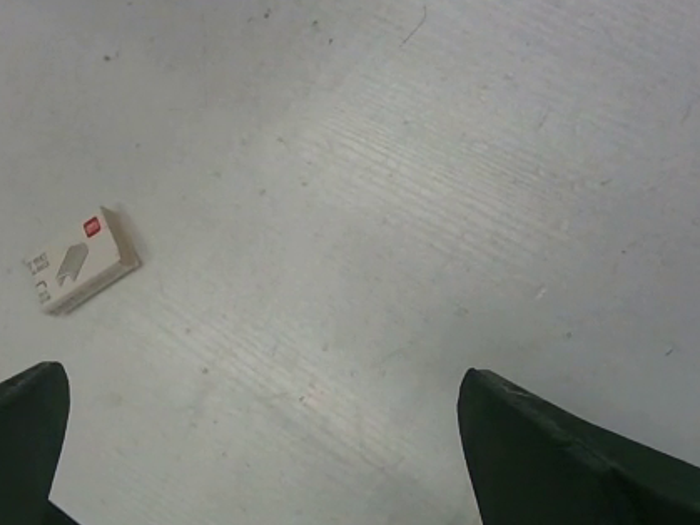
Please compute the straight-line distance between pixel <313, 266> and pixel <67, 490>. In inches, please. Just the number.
6.9

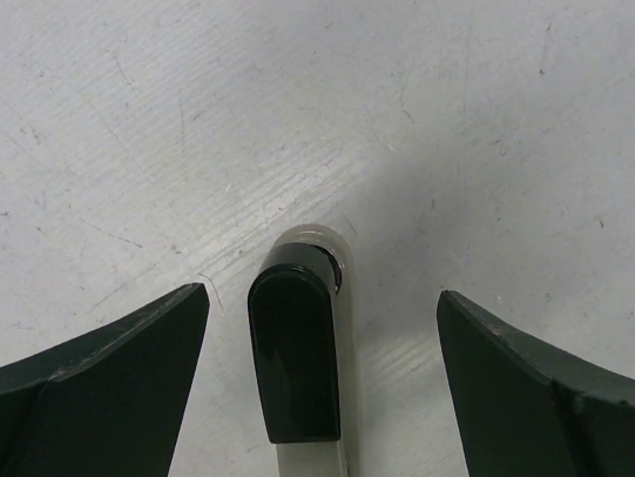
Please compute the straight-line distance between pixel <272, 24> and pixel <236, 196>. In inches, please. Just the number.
2.9

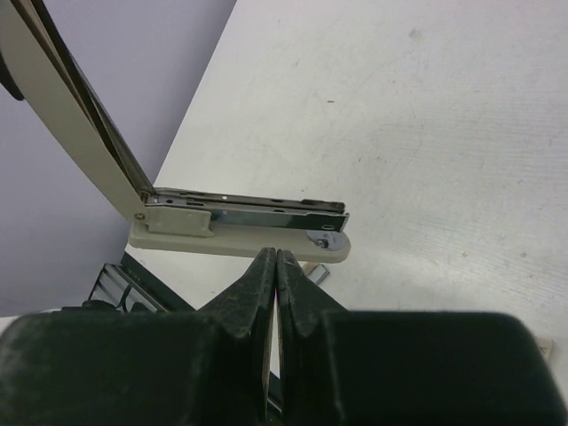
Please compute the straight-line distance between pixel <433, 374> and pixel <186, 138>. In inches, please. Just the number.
28.9

